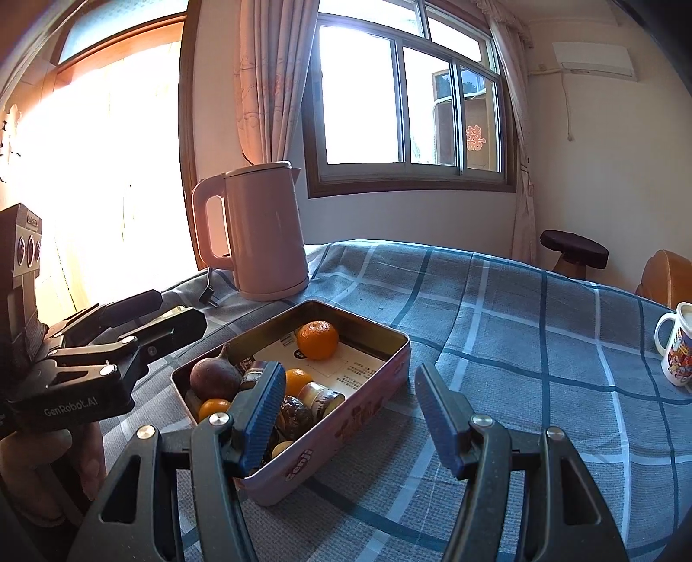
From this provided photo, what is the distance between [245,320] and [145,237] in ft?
3.253

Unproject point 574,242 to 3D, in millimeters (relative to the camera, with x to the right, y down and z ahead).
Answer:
(1651, -405, 1396)

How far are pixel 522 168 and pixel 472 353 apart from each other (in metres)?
2.323

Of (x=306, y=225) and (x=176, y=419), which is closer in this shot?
(x=176, y=419)

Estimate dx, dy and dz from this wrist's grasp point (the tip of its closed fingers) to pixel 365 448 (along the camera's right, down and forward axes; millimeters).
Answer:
(12, 88, 64)

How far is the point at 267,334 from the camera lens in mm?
299

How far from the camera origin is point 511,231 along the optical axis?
6.657 feet

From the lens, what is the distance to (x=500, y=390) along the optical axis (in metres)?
0.230

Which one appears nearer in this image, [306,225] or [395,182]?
[306,225]

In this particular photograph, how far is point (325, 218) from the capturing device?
4.005 ft

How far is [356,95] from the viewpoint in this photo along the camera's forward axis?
111.4 cm

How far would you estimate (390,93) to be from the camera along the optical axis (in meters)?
1.187

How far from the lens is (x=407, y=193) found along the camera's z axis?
138.5cm

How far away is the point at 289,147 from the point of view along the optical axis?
918 mm

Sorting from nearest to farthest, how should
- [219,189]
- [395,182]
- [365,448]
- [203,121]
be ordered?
[365,448] → [219,189] → [203,121] → [395,182]

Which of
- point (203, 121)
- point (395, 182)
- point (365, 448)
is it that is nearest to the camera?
point (365, 448)

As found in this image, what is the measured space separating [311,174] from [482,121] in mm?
1607

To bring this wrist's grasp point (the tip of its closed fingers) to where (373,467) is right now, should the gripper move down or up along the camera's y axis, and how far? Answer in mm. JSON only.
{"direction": "down", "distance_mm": 96}

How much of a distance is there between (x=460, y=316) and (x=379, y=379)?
0.197 meters

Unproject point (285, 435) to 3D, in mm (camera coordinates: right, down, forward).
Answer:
(-51, 110, 188)

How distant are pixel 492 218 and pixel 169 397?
2.223 metres

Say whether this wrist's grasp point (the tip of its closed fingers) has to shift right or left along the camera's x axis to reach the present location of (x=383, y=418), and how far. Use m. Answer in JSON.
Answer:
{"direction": "right", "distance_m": 0.030}

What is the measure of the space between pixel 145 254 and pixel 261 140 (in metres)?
0.729

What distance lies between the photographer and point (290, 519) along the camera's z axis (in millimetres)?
136

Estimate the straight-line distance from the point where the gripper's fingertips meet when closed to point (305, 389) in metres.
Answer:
0.101

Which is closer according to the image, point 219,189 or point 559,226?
point 219,189

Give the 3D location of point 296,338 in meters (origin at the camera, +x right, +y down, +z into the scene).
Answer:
(-0.068, 0.051, 0.332)
